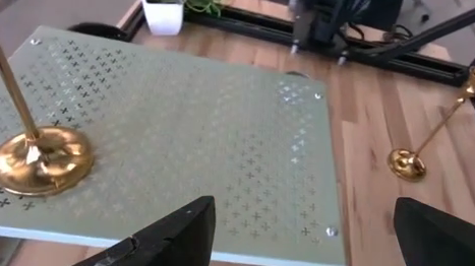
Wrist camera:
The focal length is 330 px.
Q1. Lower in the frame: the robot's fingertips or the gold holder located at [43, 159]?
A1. the robot's fingertips

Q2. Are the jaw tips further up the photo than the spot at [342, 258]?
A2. yes

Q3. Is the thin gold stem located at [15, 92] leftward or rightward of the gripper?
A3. left

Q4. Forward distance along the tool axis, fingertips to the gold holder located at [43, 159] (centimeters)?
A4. 12.4 cm

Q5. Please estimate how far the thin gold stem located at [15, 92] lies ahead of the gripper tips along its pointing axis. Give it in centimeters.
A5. 10.6 cm

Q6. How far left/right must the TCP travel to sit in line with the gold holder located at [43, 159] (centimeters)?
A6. left by 17.9 cm

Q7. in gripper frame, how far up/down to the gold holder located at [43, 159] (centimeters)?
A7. down by 2.4 cm

